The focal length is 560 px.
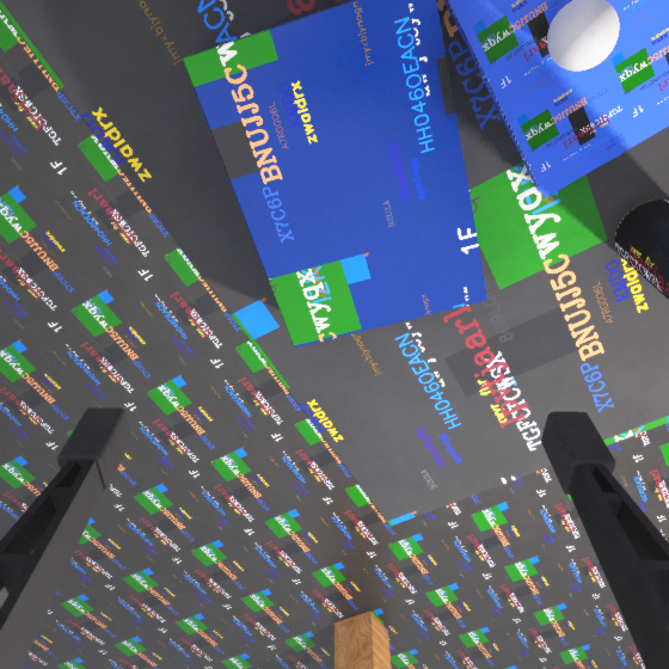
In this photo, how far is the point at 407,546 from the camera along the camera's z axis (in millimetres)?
1651

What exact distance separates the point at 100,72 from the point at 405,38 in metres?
0.21

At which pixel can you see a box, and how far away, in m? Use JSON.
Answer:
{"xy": [347, 165], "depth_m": 0.367}

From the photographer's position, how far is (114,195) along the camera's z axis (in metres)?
1.12

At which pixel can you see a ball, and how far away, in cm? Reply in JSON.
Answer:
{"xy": [583, 34], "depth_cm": 32.2}

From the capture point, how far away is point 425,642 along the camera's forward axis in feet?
6.24

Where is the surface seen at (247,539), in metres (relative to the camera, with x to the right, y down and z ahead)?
(-0.253, 0.599, 1.638)

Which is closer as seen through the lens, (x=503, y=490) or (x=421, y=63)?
(x=421, y=63)

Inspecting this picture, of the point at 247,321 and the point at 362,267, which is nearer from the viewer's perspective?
the point at 362,267

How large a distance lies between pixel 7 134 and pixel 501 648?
206.1 cm

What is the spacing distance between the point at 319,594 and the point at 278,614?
6.75 inches

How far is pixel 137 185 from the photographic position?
1.393 ft

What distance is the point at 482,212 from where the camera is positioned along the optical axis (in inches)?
17.09

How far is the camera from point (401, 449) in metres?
0.56

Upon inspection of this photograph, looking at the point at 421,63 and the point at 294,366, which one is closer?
the point at 421,63

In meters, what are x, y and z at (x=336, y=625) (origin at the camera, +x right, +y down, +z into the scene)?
(0.006, 0.949, 1.830)

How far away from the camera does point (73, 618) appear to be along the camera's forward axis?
183.9 cm

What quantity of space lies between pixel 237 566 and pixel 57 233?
3.605 feet

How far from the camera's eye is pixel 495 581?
1732 millimetres
